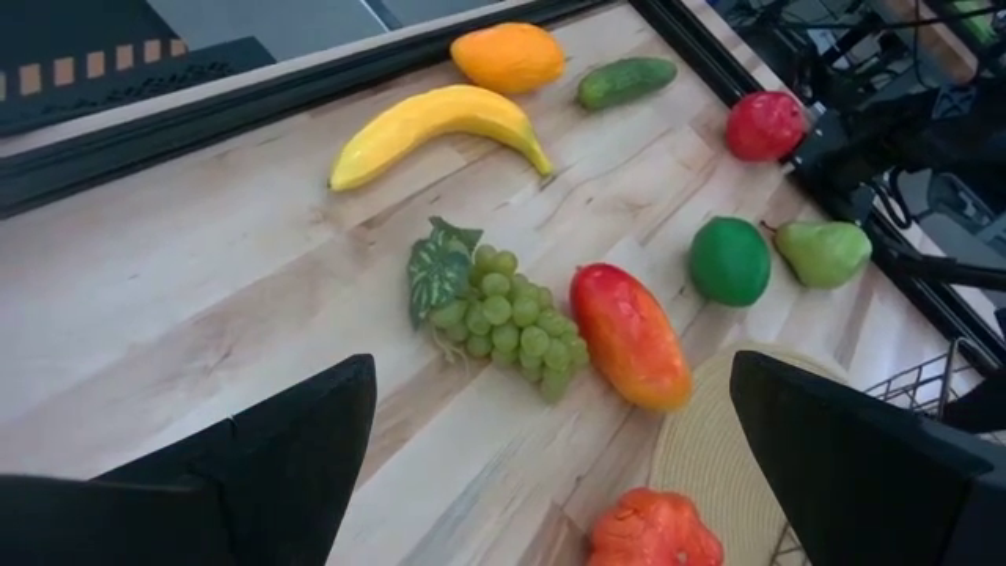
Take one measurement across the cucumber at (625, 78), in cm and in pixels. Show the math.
True size ~ 4.2 cm
Opposite edges: (618, 60), (633, 98)
Size in the image = sqrt((633 - 618)**2 + (98 - 60)**2) = 41 px
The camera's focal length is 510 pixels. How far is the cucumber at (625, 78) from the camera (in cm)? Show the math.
Distance = focal length * true size / size in the image = 510 * 4.2 / 41 = 52.2 cm
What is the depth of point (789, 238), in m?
0.55
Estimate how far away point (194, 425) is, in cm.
25.9
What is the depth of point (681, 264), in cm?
48.6
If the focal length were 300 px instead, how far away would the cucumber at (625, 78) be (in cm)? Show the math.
Distance = focal length * true size / size in the image = 300 * 4.2 / 41 = 30.7 cm
